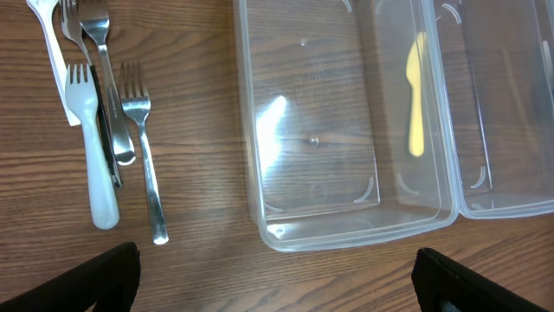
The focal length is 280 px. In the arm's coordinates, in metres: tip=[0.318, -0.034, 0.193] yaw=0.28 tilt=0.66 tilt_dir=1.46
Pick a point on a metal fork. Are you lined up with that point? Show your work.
Metal fork: at (133, 91)
Spot straight below the gripper: (221, 217)
Gap right in the image ≈ -0.091 m
Gap up in the image ≈ 0.124 m
Image right, in the arm's axes = (cos(yaw), sin(yaw)) = (cos(0.28), sin(0.28)) = (0.961, 0.276)
Image up, in the arm's axes = (-sin(yaw), cos(yaw)) = (-0.276, 0.961)
Move = gap right × image right + gap up × image up = -0.091 × (0.961, 0.276) + 0.124 × (-0.276, 0.961) = (-0.122, 0.094) m
New position = tip + move = (0.318, -0.034) + (-0.122, 0.094) = (0.196, 0.060) m
Length of the move = √((-0.122)² + 0.094²) = 0.154 m
Lined up (within 0.02 m)? 0.154 ≥ 0.02, so no
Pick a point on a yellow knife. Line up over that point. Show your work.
Yellow knife: at (416, 139)
Spot straight below the gripper: (221, 217)
Gap right in the image ≈ 0.195 m
Gap up in the image ≈ 0.081 m
Image right, in the arm's axes = (cos(yaw), sin(yaw)) = (cos(0.28), sin(0.28)) = (0.961, 0.276)
Image up, in the arm's axes = (-sin(yaw), cos(yaw)) = (-0.276, 0.961)
Move = gap right × image right + gap up × image up = 0.195 × (0.961, 0.276) + 0.081 × (-0.276, 0.961) = (0.165, 0.132) m
New position = tip + move = (0.318, -0.034) + (0.165, 0.132) = (0.483, 0.098) m
Length of the move = √(0.165² + 0.132²) = 0.211 m
Already lined up (within 0.02 m)? 0.211 ≥ 0.02, so no
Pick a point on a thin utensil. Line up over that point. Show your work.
Thin utensil: at (81, 96)
Spot straight below the gripper: (221, 217)
Gap right in the image ≈ -0.133 m
Gap up in the image ≈ 0.111 m
Image right, in the arm's axes = (cos(yaw), sin(yaw)) = (cos(0.28), sin(0.28)) = (0.961, 0.276)
Image up, in the arm's axes = (-sin(yaw), cos(yaw)) = (-0.276, 0.961)
Move = gap right × image right + gap up × image up = -0.133 × (0.961, 0.276) + 0.111 × (-0.276, 0.961) = (-0.158, 0.070) m
New position = tip + move = (0.318, -0.034) + (-0.158, 0.070) = (0.160, 0.036) m
Length of the move = √((-0.158)² + 0.070²) = 0.173 m
Already lined up (within 0.02 m)? 0.173 ≥ 0.02, so no
